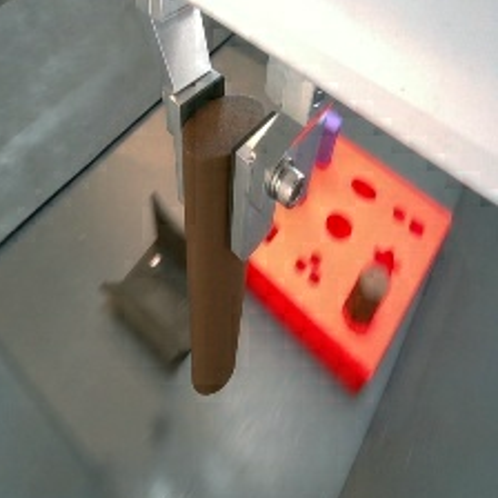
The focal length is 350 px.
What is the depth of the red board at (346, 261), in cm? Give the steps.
Physical size ≈ 23.6 cm
Endpoints: (295, 333), (403, 181)
Size in pixels = sqrt((403 - 295)^2 + (333 - 181)^2) = 186 px
Depth = focal length * physical size / size in pixels = 350 * 23.6 / 186 = 44.4 cm
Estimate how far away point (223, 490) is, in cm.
36.8
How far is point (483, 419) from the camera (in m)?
0.319
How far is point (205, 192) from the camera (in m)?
0.123
